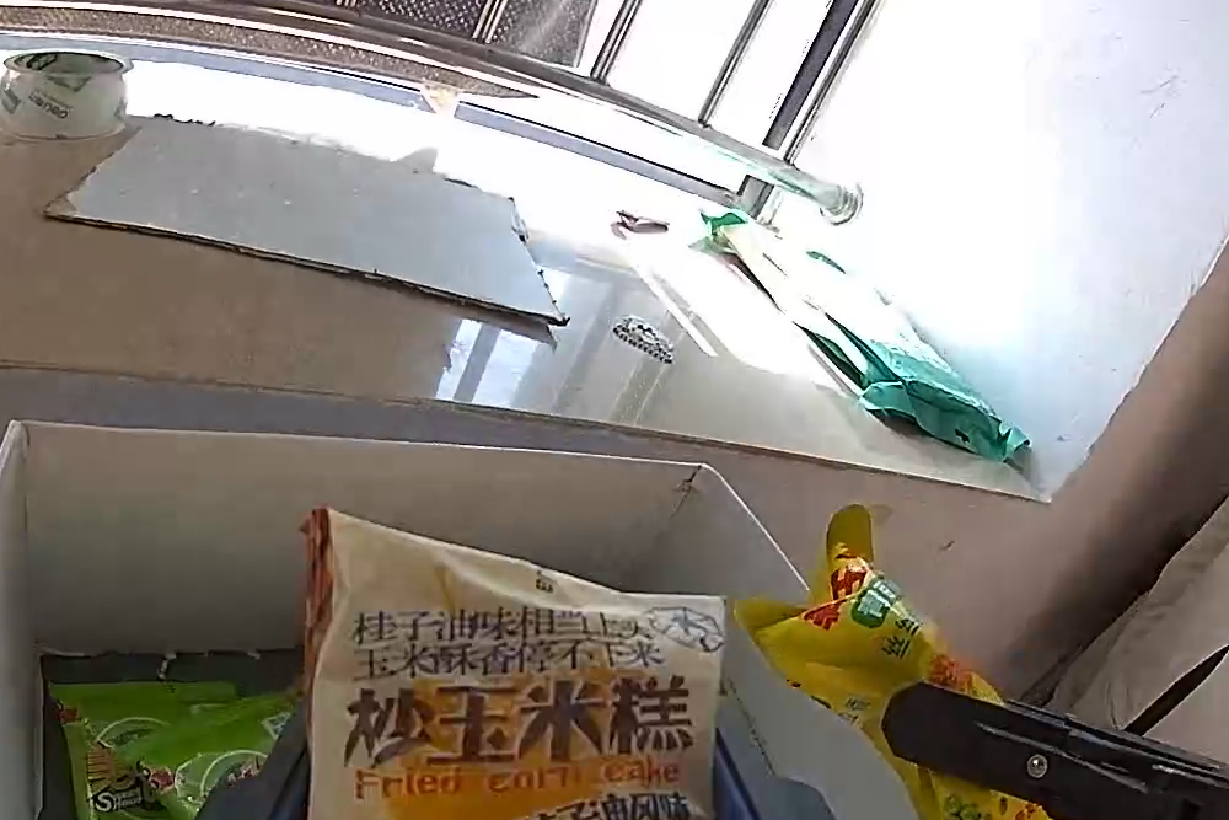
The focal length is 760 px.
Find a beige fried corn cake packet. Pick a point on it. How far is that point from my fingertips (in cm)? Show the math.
Where the fingertips would meet: at (514, 715), depth ≈ 13.1 cm
Beige fried corn cake packet: at (508, 686), depth ≈ 10.1 cm
Ahead = object depth - fingertip depth = 10.1 - 13.1 = -3.0 cm
Right of the fingertips ≈ -0.1 cm
Down from the fingertips ≈ -1.2 cm
Distance = sqrt(ahead^2 + right^2 + down^2) = sqrt((-3.0)^2 + (-0.1)^2 + (-1.2)^2) = 3.2 cm
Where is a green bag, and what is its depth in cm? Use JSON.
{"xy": [886, 353], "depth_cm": 53.7}
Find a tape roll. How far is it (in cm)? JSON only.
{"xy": [58, 90], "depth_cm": 35.2}
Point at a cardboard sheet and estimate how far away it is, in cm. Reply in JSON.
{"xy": [311, 219], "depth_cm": 38.3}
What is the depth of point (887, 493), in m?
0.455
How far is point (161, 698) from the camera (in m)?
0.266
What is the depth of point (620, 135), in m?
0.802
